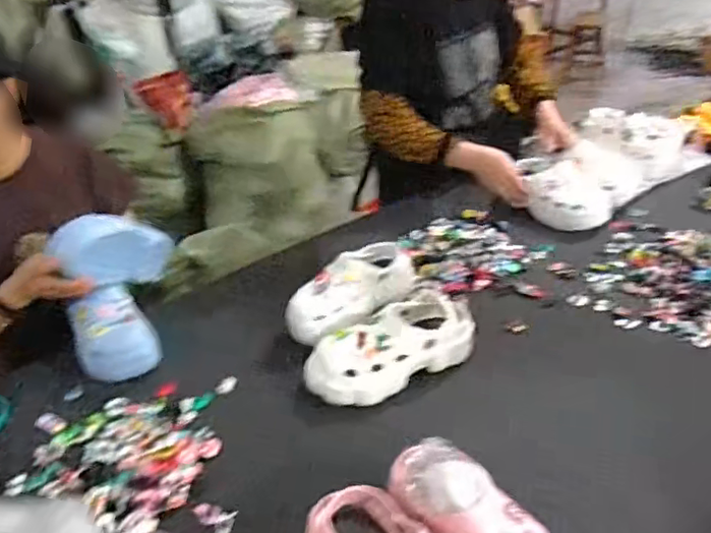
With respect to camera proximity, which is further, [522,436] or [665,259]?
[665,259]

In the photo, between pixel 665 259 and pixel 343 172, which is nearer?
pixel 665 259

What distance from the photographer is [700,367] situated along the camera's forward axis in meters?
0.95

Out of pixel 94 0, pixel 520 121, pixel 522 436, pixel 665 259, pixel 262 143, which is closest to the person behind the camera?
pixel 522 436

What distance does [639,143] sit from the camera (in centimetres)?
139.0

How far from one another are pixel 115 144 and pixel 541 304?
1.74 metres

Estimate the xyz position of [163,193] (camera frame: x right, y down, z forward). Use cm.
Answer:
(-71.6, -27.1, 223.7)

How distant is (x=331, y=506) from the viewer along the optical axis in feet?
2.23

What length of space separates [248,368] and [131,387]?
0.19m

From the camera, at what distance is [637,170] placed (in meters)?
1.29

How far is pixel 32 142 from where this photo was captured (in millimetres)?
1124

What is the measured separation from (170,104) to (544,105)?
1631 mm

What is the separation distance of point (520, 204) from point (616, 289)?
12.99 inches

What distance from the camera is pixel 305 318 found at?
3.245 ft

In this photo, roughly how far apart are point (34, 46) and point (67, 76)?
0.507 feet

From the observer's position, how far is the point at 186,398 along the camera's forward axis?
37.16 inches

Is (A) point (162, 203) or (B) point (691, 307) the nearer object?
(B) point (691, 307)

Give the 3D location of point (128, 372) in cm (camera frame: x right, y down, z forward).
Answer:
(-37.1, 17.4, 98.2)

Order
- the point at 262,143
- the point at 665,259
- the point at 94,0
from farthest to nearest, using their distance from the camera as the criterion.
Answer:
the point at 94,0 → the point at 262,143 → the point at 665,259

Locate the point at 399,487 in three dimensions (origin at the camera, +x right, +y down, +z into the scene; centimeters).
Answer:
(5.1, 25.5, 69.3)

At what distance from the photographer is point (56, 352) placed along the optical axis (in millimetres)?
992

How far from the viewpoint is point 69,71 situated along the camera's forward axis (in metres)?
2.44

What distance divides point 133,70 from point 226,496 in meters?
2.06
